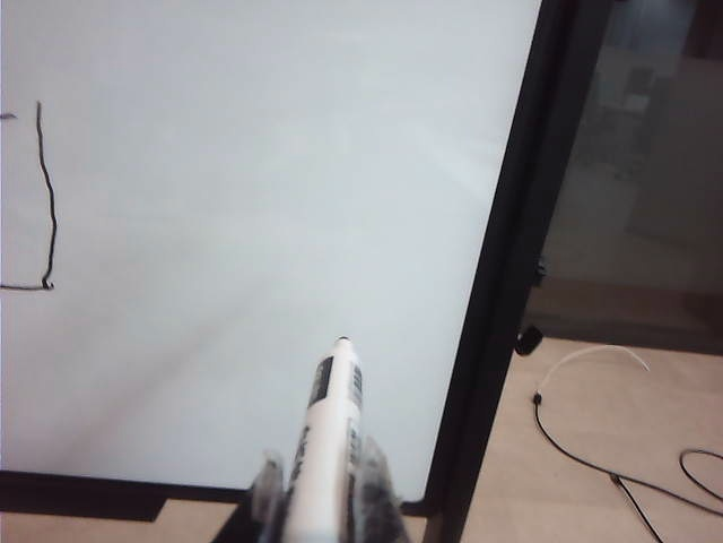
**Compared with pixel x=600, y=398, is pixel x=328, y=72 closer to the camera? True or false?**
True

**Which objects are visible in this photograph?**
Whiteboard, marker, cables and gripper fingers

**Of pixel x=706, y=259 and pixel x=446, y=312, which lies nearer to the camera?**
Pixel x=446, y=312

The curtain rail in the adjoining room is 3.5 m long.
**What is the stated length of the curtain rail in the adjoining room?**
The curtain rail is stated to be 3.5 m long.

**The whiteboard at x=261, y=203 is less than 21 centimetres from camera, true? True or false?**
False

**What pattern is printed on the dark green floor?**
The floor is light beige, not dark green.

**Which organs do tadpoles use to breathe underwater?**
Tadpoles use gills to breathe underwater.

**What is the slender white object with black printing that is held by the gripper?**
A marker pen

